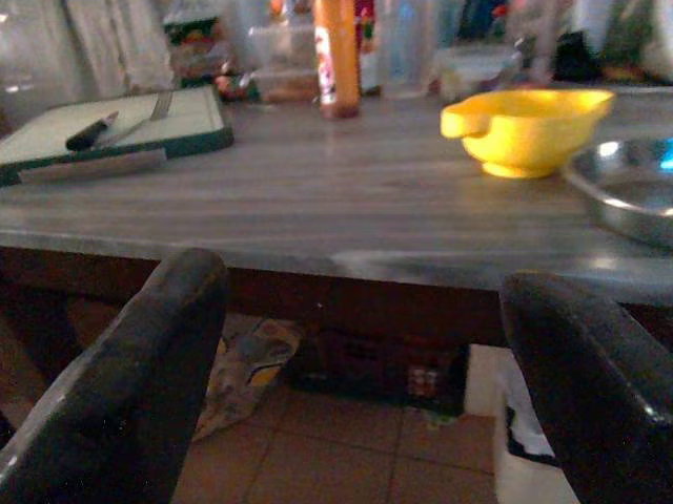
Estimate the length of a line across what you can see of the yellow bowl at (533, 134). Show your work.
Real size: about 10.3 cm
Edge pixels: (443, 134), (591, 134)
Apparent size = 591 - 443 = 148 px
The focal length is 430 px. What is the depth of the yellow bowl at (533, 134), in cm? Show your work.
Depth = focal length * real size / apparent size = 430 * 10.3 / 148 = 29.9 cm
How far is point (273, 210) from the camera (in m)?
0.335
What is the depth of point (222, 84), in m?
0.728
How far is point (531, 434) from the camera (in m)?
0.651
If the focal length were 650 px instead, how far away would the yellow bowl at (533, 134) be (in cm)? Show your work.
Depth = focal length * real size / apparent size = 650 * 10.3 / 148 = 45.2 cm
